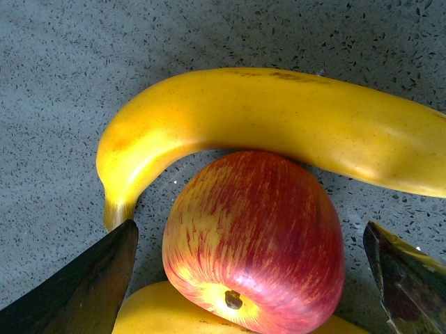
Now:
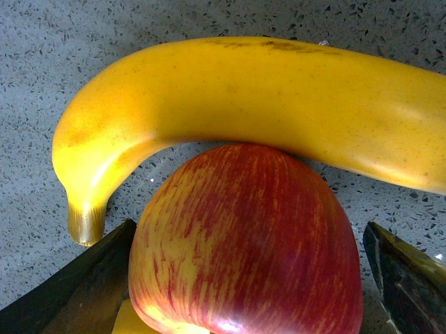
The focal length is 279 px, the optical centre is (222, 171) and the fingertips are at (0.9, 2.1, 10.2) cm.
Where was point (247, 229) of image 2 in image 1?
[256, 209]
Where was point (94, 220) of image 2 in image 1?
[126, 214]
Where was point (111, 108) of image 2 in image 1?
[150, 121]
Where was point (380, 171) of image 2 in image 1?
[360, 173]
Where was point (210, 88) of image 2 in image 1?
[230, 107]
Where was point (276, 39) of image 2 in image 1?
[281, 70]
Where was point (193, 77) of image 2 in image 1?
[216, 98]
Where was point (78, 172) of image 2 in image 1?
[117, 172]
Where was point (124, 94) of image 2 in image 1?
[161, 110]
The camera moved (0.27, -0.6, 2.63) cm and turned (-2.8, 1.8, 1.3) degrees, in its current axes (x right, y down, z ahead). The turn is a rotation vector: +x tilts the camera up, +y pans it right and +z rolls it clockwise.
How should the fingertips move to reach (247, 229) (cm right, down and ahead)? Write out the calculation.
In image 1: (256, 209)
Lens distortion: small
Corrected for the turn = (256, 209) rotated by (2.8, -1.8, -1.3) degrees = (248, 194)
Disparity in y = 194 - 229 = -35 px
Pixels from centre = 194 - 171 = 23 px
Depth = (focal length * move down - pixels from centre * move ahead) / disparity = (279 * (-0.6) - 23 * 2.63) / (-35) = (-167.4 - 60.49) / (-35) = -227.89 / (-35) = 6.5 cm
Right of the camera = (x - centre x) * depth / focal length = (247 - 222) * 6.5 / 279 = 0.6 cm
Down from the camera = (y - centre y) * depth / focal length = (229 - 171) * 6.5 / 279 = 1.4 cm
From the fingertips = (right, down, depth) - fingertips = (0.6, 1.4, 6.5) - (0.9, 2.1, 10.2) = (-0.3, -0.7, -3.7) cm
Between the fingers? no
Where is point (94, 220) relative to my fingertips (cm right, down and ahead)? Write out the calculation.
In image 1: (126, 214)
Lens distortion: small
Corrected for the turn = (126, 214) rotated by (2.8, -1.8, -1.3) degrees = (118, 203)
Disparity in x = 118 - 94 = 24 px
Pixels from centre = 118 - 222 = -104 px
Depth = (focal length * move right - pixels from centre * move ahead) / disparity = (279 * 0.27 - (-104) * 2.63) / 24 = (75.33 - (-273.52)) / 24 = 348.85 / 24 = 14.5 cm
Right of the camera = (x - centre x) * depth / focal length = (94 - 222) * 14.5 / 279 = -6.7 cm
Down from the camera = (y - centre y) * depth / focal length = (220 - 171) * 14.5 / 279 = 2.5 cm
From the fingertips = (right, down, depth) - fingertips = (-6.7, 2.5, 14.5) - (0.9, 2.1, 10.2) = (-7.6, 0.4, 4.3) cm
Between the fingers? no
